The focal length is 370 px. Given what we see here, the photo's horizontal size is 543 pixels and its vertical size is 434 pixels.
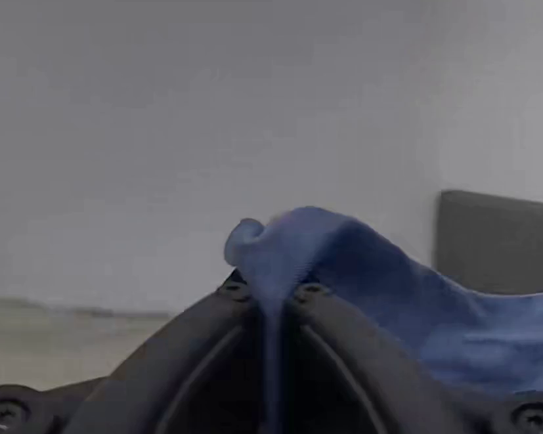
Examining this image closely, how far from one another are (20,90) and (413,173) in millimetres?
1695

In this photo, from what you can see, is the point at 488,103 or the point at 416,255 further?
the point at 416,255

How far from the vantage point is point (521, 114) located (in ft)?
3.645

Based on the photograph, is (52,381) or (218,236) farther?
(218,236)

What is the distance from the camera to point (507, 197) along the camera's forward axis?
47.18 inches

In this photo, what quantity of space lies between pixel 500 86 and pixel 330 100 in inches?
27.13

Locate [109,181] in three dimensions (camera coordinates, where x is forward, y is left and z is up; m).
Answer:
(1.345, 0.617, 0.110)

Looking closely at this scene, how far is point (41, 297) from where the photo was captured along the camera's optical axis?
54.60 inches

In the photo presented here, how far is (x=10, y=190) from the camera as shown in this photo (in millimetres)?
1274

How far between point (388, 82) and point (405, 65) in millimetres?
124

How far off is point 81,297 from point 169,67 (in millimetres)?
1000

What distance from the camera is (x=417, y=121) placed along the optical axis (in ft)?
5.068

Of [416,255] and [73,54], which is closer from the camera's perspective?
[73,54]

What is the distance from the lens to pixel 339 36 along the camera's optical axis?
140.0 centimetres

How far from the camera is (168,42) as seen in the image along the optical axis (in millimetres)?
1275

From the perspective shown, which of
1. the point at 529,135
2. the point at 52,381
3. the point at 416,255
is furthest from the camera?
the point at 416,255

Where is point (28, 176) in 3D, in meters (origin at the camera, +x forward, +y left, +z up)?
(1.278, 0.953, 0.103)

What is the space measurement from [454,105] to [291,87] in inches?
29.28

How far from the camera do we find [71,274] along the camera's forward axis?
139.1 centimetres

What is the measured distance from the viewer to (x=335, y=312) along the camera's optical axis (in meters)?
0.091

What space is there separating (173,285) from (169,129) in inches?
24.39

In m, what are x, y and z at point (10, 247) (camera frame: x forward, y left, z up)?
(1.321, 1.057, -0.194)

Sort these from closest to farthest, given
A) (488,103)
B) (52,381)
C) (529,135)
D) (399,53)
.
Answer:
1. (52,381)
2. (529,135)
3. (488,103)
4. (399,53)
